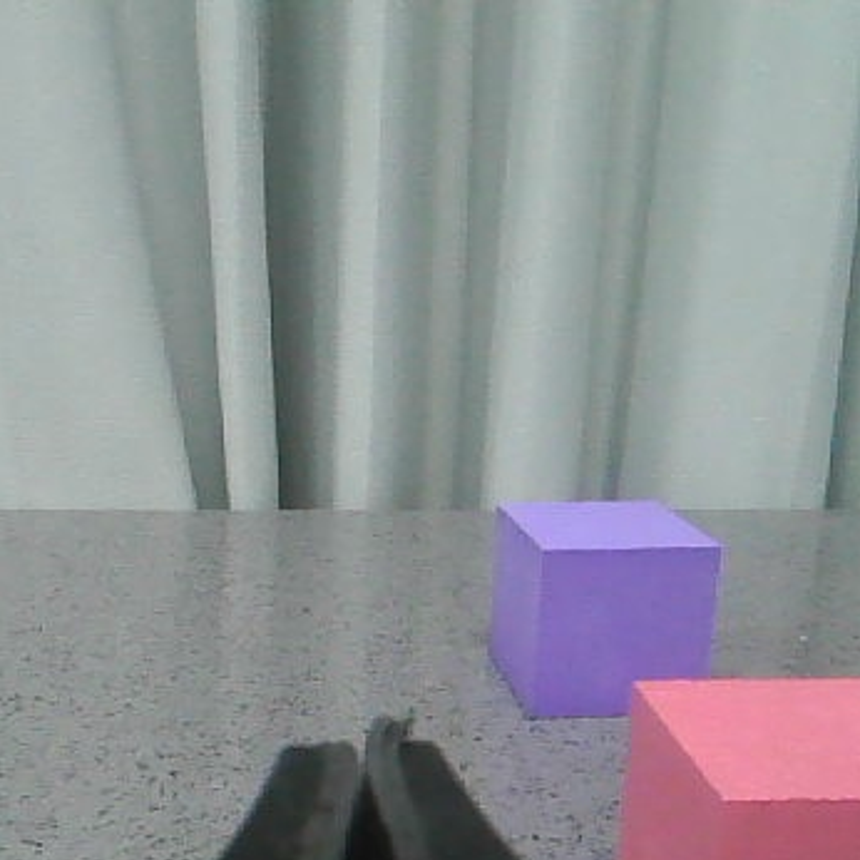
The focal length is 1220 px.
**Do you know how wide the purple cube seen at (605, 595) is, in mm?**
79 millimeters

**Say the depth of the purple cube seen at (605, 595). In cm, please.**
39.5 centimeters

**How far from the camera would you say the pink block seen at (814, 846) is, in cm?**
23.7 centimeters

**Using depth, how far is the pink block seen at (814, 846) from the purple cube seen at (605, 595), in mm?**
163 millimeters

